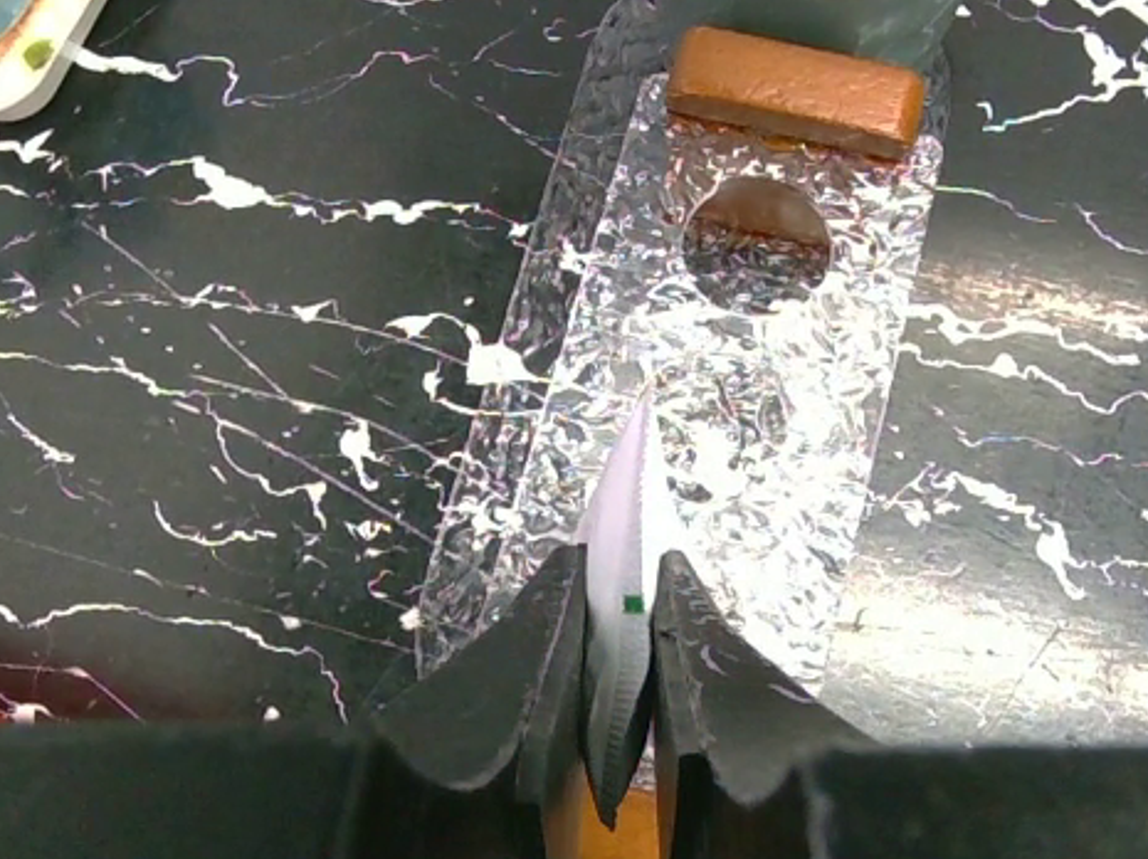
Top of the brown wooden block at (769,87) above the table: 8.4cm
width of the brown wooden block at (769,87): 2.0cm
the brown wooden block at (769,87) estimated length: 5.8cm
